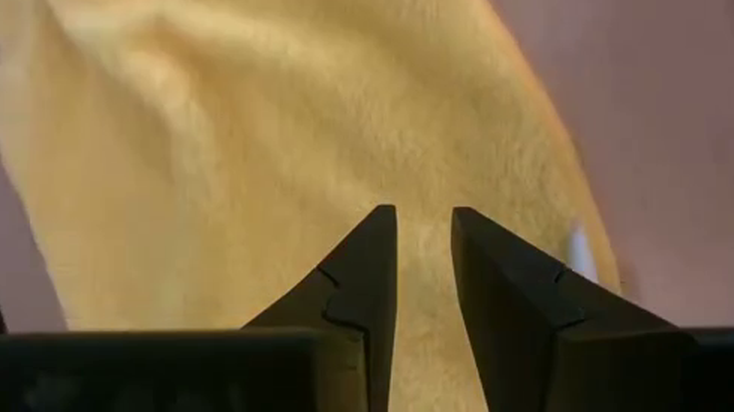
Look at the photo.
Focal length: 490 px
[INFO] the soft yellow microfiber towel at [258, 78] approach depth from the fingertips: 5.2 cm
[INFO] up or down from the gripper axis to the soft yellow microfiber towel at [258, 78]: Up
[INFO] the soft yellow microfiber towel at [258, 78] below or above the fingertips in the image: Above
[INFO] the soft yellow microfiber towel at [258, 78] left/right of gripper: Left
